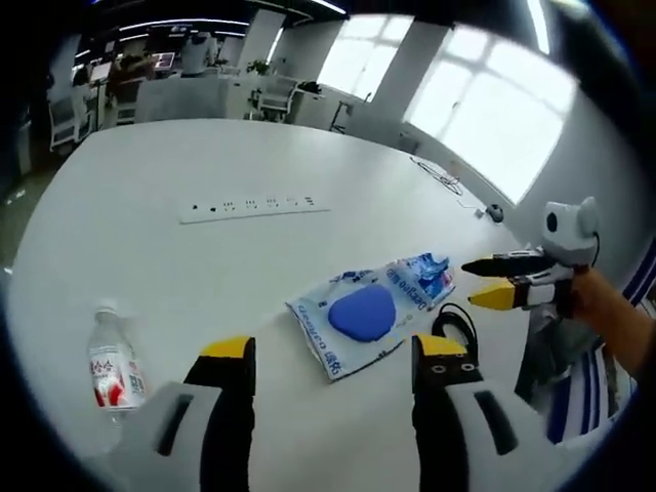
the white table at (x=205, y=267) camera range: 0.24 m.
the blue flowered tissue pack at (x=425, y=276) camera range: 0.37 m.
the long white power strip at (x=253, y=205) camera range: 0.37 m.
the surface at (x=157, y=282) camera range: 0.20 m.
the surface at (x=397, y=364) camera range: 0.25 m.
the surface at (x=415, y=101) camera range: 2.16 m.
